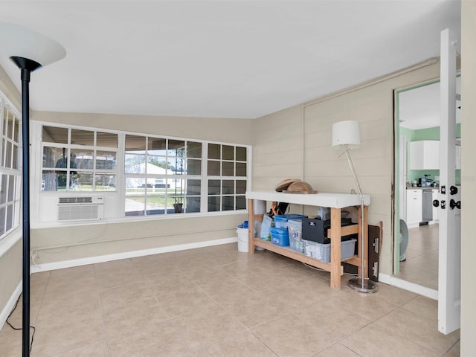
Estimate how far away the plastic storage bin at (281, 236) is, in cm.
372.3
